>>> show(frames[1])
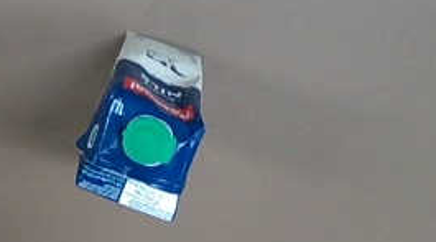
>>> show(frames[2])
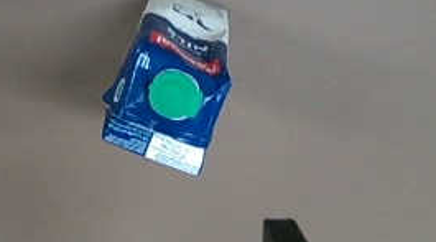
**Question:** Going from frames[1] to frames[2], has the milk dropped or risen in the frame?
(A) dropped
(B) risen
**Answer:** (B) risen

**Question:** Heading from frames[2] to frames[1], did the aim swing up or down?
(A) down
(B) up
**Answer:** (B) up

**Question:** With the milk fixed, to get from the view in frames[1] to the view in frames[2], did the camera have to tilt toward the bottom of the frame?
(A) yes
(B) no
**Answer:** (A) yes

